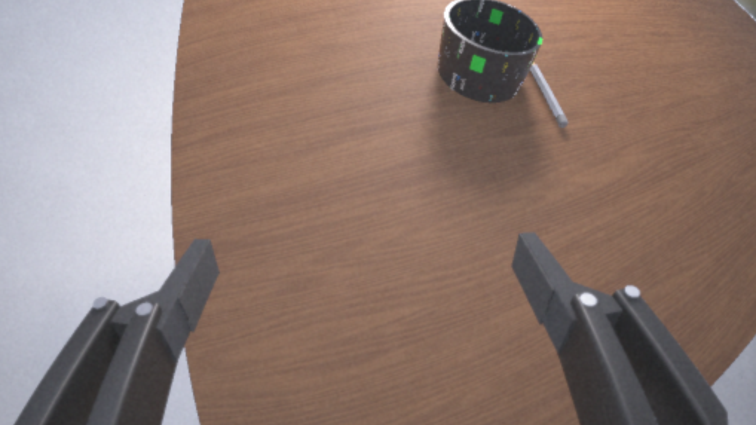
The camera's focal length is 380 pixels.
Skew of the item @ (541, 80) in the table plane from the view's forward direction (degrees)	12°
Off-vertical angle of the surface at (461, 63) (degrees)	2°
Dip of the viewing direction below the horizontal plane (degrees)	62°
